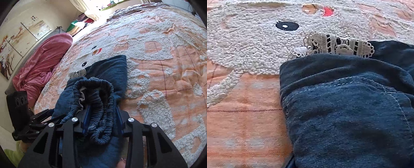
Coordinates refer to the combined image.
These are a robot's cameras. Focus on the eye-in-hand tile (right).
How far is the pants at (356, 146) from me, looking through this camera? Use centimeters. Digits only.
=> 9.0
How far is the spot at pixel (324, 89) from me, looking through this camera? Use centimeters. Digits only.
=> 12.0
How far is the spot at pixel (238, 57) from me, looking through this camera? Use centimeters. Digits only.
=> 18.8
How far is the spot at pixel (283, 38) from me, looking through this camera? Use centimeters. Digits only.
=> 21.5
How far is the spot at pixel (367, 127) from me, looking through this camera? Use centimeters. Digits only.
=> 9.6
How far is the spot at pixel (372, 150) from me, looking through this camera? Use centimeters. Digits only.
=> 8.8
